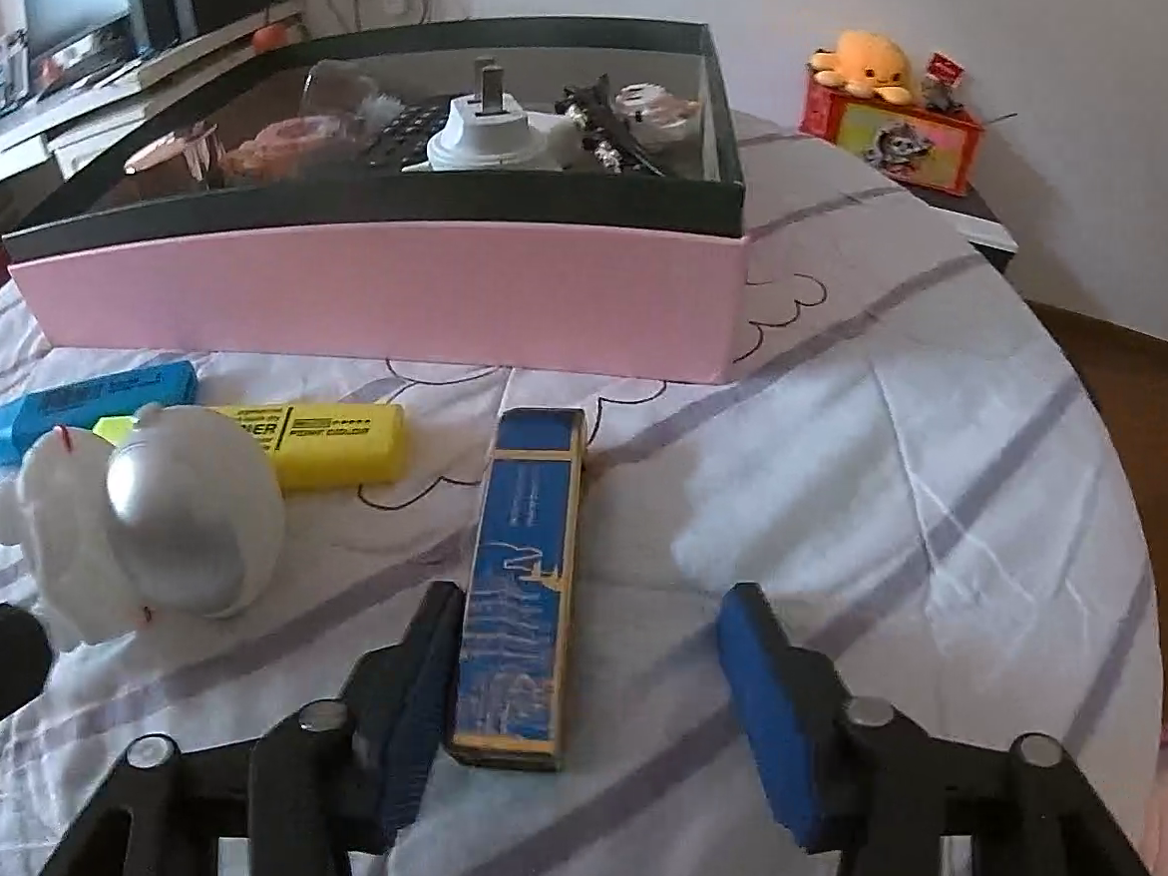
[INFO] farther one between the blue box located at 519,590 and the bench located at 903,479: the bench
[INFO] the blue box located at 519,590 - width: 1.9 cm
